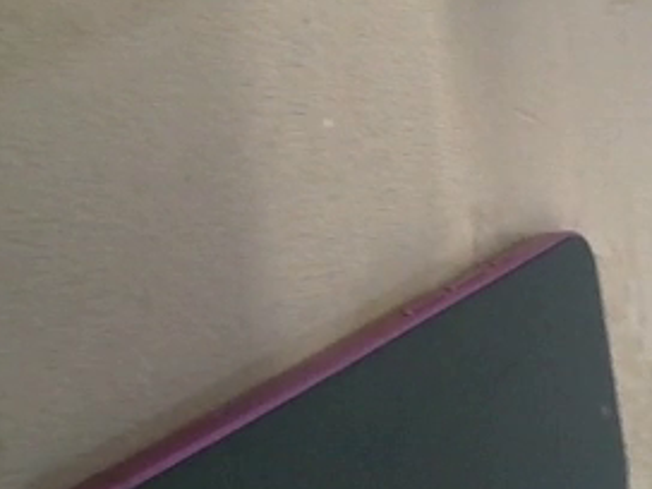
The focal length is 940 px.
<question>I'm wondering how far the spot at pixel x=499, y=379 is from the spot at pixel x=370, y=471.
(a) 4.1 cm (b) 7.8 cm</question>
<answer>a</answer>
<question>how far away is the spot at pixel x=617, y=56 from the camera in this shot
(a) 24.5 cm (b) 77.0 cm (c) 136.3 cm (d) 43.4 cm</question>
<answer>a</answer>
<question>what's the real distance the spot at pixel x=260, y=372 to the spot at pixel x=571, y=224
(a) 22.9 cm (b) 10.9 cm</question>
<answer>b</answer>
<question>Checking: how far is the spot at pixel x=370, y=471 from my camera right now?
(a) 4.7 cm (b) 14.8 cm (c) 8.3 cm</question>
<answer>b</answer>
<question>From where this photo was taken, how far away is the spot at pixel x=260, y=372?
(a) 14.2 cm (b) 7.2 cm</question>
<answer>a</answer>
